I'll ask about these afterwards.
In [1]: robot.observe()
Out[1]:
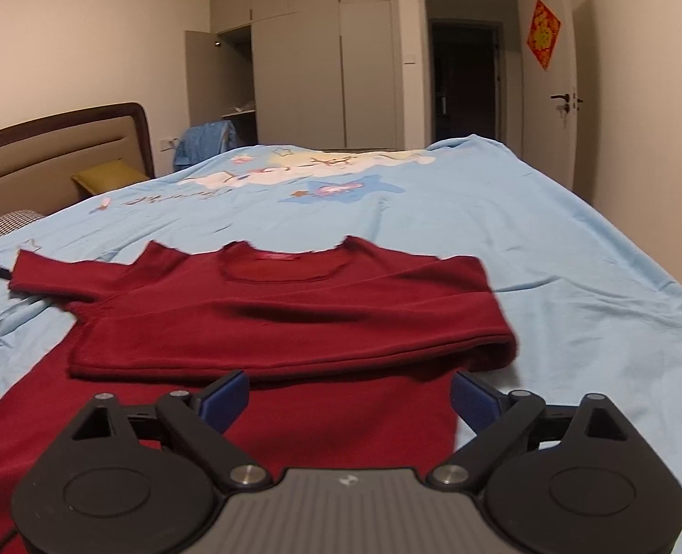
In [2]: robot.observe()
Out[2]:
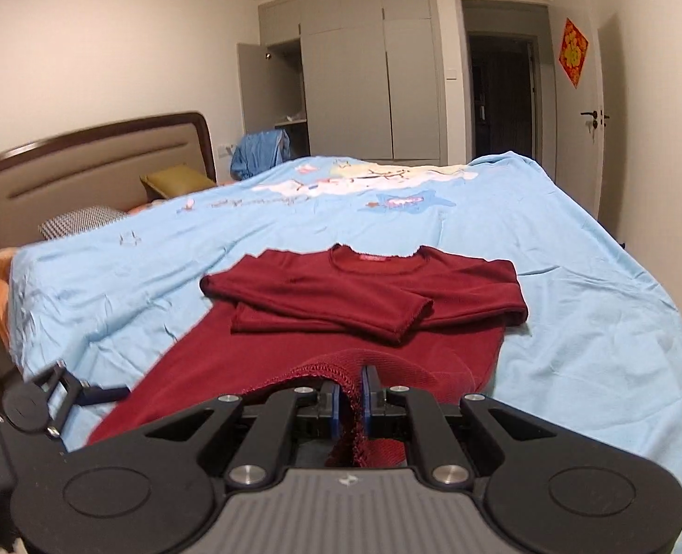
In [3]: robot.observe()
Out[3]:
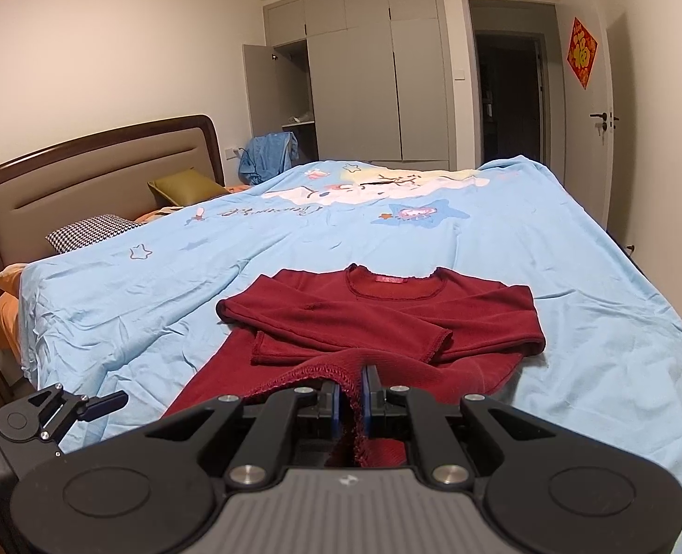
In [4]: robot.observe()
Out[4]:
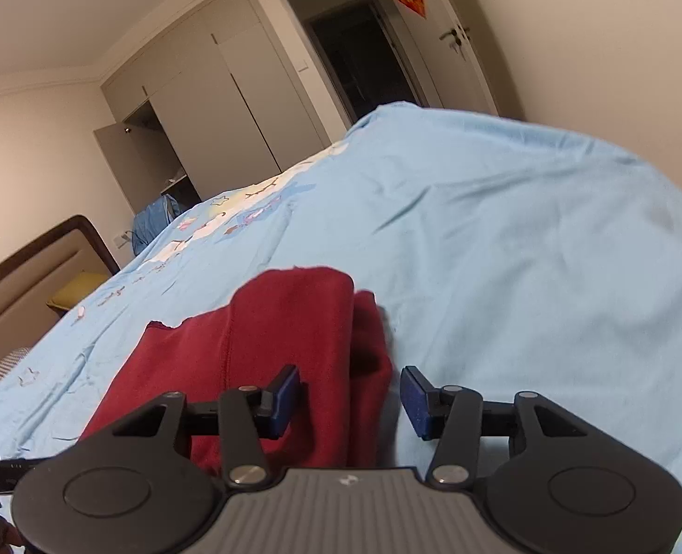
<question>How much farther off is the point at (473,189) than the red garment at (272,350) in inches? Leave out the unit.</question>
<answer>5.1</answer>
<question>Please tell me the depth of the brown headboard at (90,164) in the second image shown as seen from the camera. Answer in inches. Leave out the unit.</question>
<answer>59.0</answer>
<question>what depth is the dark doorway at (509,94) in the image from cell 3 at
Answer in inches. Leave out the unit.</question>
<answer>139.4</answer>
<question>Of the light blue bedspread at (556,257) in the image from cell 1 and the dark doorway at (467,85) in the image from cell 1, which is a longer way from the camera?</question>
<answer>dark doorway</answer>
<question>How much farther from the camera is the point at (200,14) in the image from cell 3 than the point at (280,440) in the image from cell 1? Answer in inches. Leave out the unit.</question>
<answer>77.5</answer>
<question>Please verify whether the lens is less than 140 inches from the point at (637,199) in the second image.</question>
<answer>Yes.</answer>
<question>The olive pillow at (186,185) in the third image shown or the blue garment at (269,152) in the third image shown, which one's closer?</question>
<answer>olive pillow</answer>
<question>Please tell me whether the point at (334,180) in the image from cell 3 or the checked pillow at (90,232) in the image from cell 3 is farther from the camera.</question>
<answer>point at (334,180) in the image from cell 3</answer>
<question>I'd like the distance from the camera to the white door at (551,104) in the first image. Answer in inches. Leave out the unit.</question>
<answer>69.2</answer>
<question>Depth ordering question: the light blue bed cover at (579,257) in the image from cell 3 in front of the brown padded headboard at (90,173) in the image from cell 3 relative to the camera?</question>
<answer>Yes.</answer>
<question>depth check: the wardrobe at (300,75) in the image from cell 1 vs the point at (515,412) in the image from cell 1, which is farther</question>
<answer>wardrobe at (300,75) in the image from cell 1</answer>
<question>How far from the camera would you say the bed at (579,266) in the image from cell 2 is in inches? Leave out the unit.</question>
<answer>19.6</answer>
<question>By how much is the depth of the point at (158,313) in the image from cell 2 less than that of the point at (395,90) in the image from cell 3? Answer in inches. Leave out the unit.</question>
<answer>86.3</answer>
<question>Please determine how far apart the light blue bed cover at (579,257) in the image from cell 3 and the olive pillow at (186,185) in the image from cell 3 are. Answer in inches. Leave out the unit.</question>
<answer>81.8</answer>
